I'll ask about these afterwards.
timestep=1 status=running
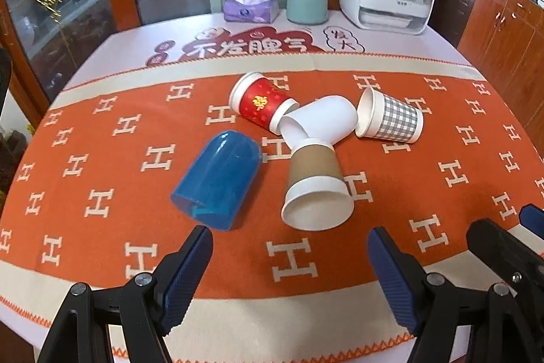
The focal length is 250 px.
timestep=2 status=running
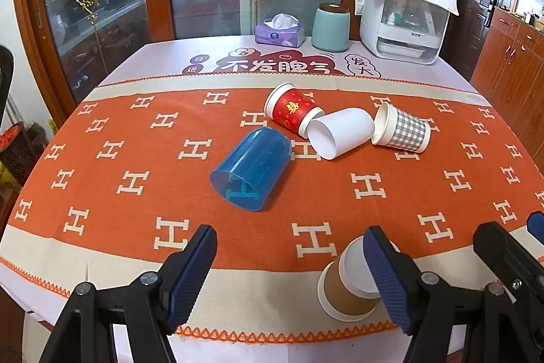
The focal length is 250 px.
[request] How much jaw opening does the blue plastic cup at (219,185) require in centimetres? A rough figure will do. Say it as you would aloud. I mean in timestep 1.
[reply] seven centimetres
